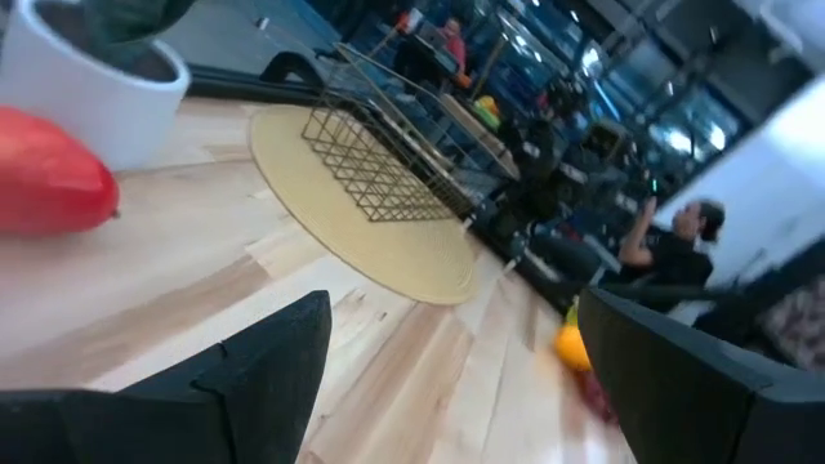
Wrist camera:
the fruit located at (x=58, y=186) forward separation from fingertips along the approach axis	10.6 cm
up-down alignment to the fruit located at (x=58, y=186), tool frame	up by 0.8 cm
L/R of the fruit located at (x=58, y=186) w.r.t. gripper	left
